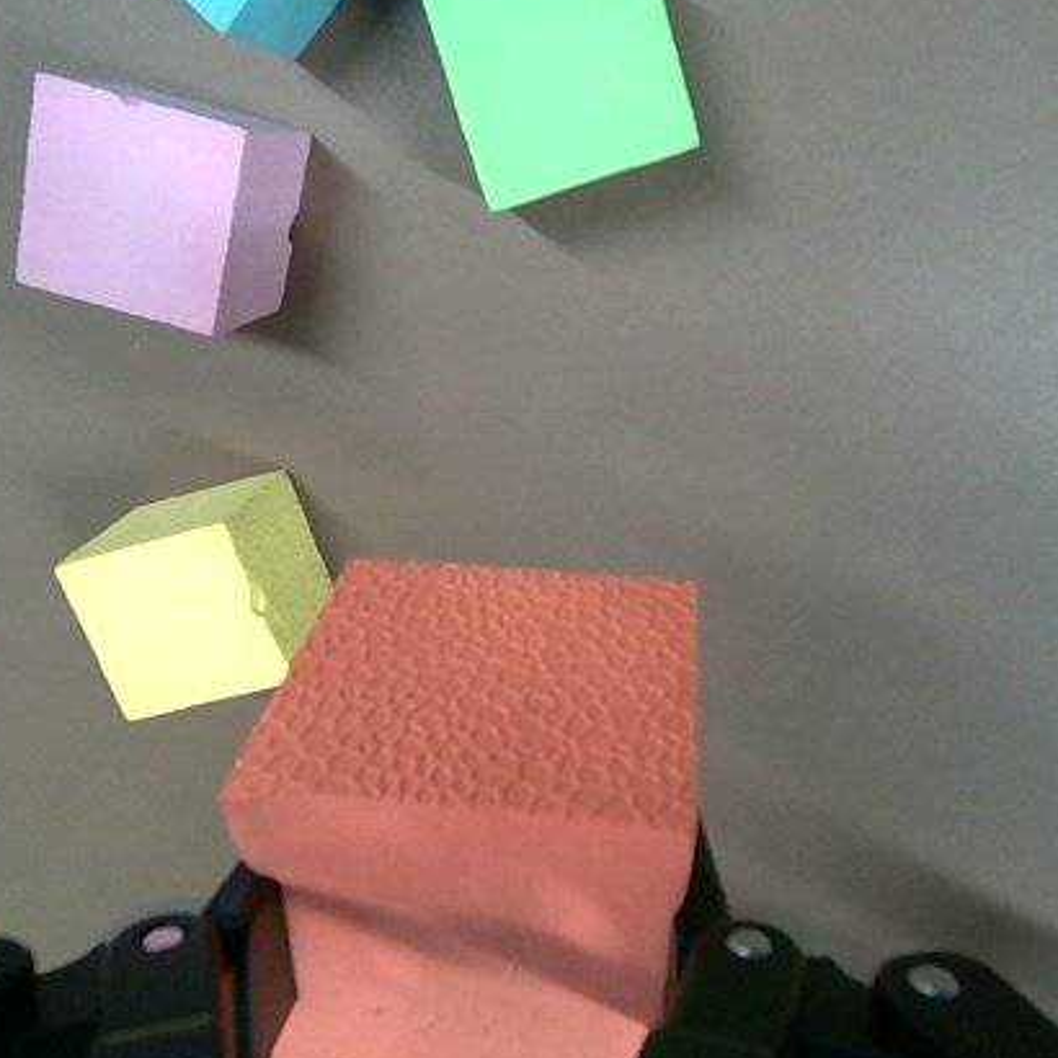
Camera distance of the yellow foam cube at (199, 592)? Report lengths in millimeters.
321 mm
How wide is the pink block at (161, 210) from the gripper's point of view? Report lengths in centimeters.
7.9 cm
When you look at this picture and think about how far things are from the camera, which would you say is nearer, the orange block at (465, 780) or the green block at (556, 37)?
the orange block
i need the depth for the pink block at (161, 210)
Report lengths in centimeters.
28.3 cm
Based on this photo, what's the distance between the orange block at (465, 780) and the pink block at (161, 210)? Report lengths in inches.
8.9 in
